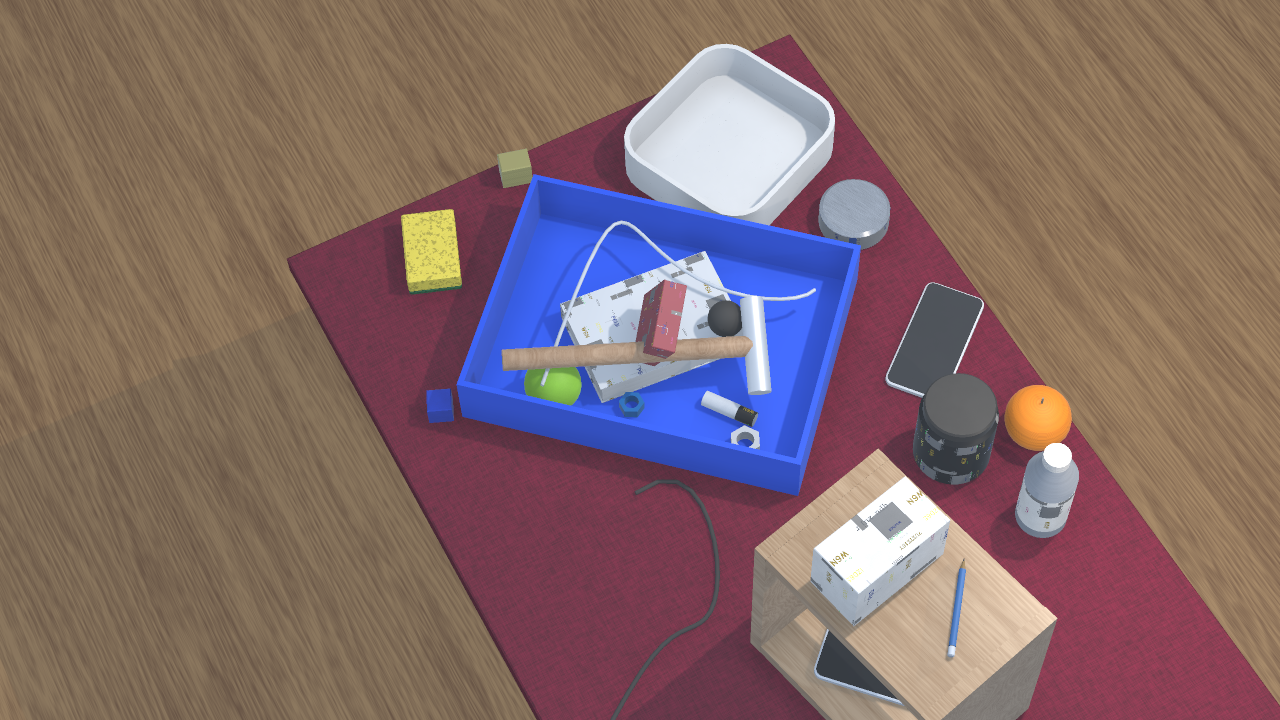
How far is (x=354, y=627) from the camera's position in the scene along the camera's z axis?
325.4cm

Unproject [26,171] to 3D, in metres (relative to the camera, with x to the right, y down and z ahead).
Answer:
(-0.974, -0.299, 3.668)

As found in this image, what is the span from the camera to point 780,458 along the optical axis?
255.7cm

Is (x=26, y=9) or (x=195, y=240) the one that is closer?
(x=195, y=240)

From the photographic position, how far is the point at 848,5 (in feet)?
12.468

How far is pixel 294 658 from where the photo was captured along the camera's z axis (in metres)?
3.232

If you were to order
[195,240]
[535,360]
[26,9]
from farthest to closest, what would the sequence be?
[26,9], [195,240], [535,360]

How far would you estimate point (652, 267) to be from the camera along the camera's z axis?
2.775 m

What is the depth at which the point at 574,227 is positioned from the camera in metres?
2.807

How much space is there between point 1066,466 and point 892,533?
31.5 centimetres

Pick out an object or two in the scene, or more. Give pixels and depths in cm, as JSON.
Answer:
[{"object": "box", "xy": [661, 319], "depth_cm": 260.0}]

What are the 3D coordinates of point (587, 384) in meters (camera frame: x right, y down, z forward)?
(-0.061, 0.029, 2.694)

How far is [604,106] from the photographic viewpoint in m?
3.707

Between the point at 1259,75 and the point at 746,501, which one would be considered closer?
the point at 746,501

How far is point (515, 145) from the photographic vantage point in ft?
12.046

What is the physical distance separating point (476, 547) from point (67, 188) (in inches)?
53.76

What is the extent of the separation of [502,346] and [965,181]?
3.768ft

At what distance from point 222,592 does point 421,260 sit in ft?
2.531
